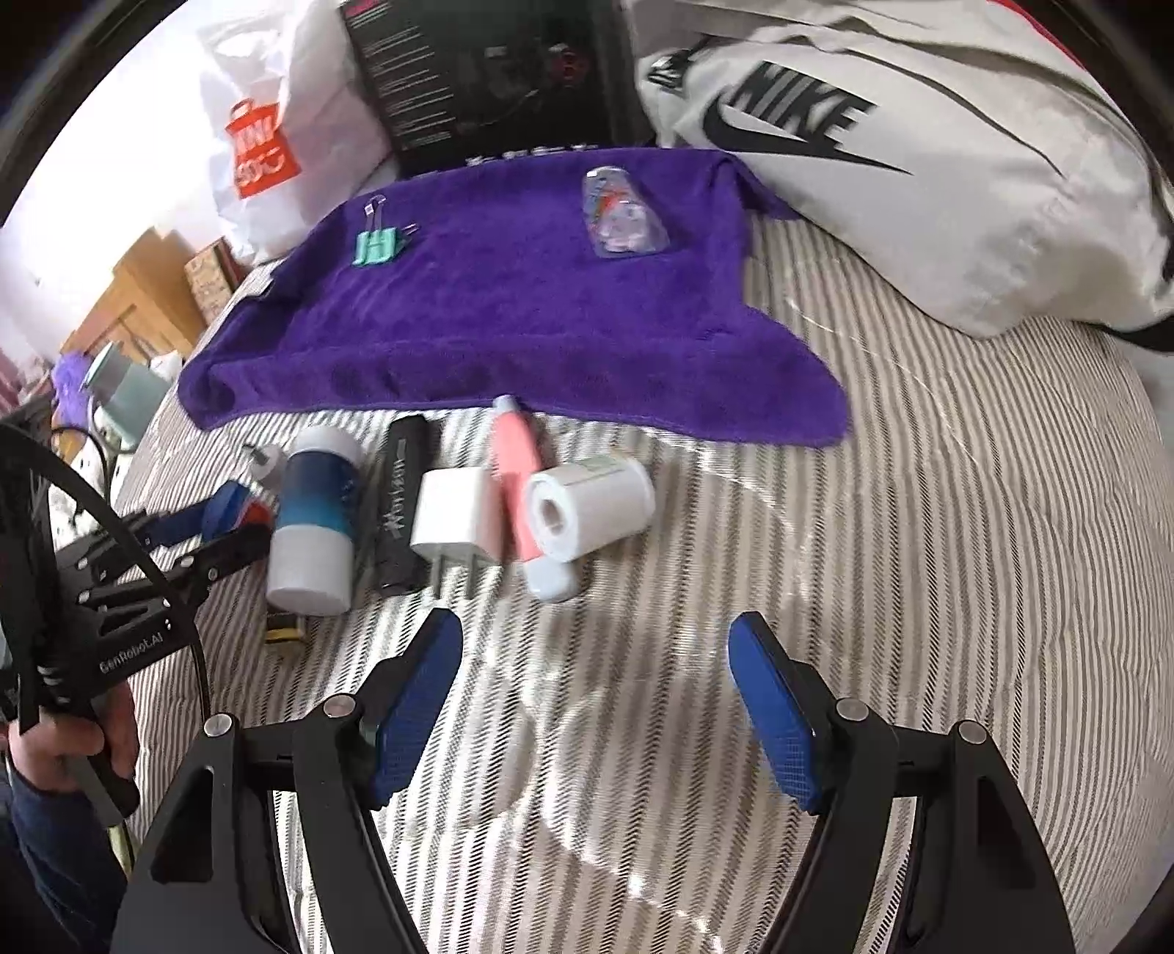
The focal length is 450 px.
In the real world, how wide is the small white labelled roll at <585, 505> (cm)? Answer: 3 cm.
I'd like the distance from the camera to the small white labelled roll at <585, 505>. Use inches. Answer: 5 in.
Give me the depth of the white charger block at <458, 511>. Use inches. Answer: 6 in.
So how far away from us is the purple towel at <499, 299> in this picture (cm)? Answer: 22 cm.
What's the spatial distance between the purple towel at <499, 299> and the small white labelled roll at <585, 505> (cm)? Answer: 15 cm.
